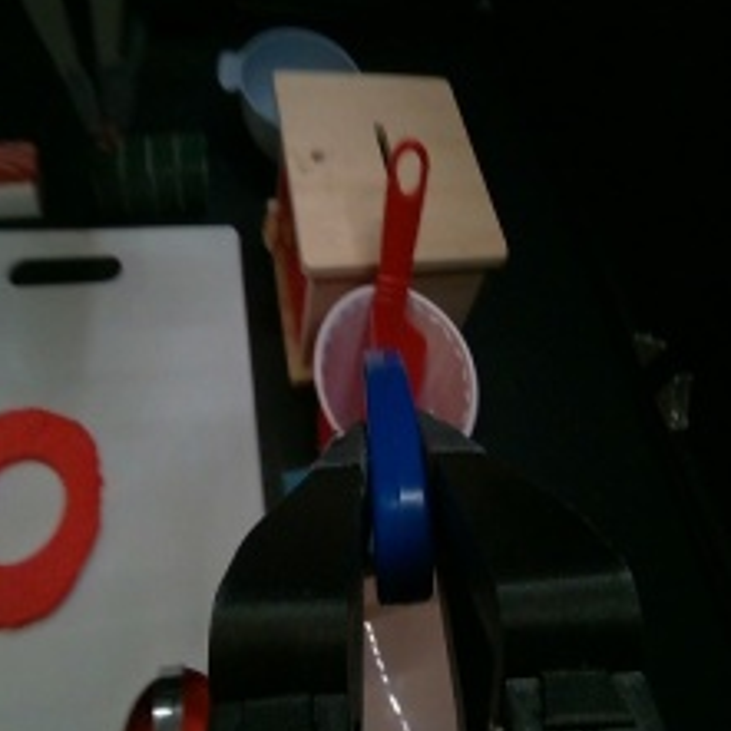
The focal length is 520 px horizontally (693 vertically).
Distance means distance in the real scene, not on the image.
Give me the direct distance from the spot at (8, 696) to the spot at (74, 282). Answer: 0.233m
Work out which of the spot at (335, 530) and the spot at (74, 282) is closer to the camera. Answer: the spot at (335, 530)
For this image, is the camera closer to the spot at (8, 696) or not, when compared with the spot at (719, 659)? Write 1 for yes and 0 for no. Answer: 1
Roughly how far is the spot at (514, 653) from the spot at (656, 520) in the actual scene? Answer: 0.424m
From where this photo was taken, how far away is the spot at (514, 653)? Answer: 0.071m
